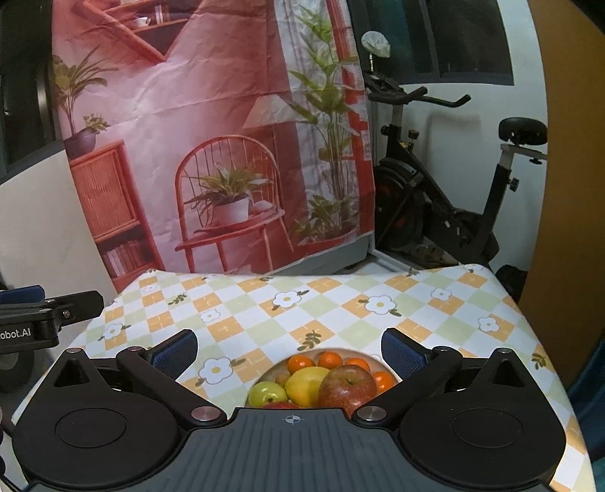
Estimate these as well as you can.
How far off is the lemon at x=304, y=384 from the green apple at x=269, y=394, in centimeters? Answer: 4.4 cm
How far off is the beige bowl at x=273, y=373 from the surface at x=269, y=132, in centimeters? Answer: 90.0 cm
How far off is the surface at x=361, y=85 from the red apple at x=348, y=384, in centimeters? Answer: 127.7 cm
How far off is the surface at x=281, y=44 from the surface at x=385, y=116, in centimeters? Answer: 65.5 cm
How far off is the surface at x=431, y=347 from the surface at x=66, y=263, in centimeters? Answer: 140.8 cm
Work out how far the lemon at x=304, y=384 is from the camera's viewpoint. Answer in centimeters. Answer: 30.0 cm
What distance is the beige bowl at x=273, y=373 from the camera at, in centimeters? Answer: 36.5 cm
